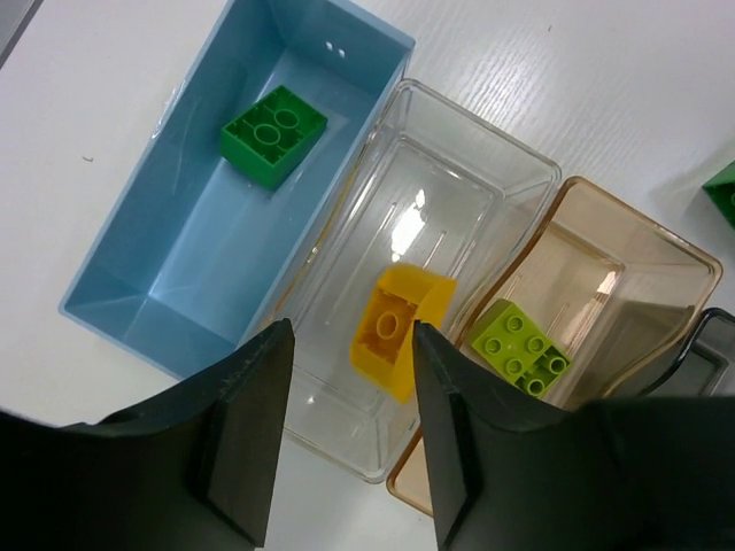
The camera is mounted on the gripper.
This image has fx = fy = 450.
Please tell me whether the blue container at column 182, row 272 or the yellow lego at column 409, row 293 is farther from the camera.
That would be the blue container.
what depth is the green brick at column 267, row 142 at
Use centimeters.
Close to 22 cm.
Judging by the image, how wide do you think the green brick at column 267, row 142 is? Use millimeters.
36 mm, roughly.
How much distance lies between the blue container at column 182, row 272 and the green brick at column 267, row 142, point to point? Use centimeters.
My estimate is 9 cm.
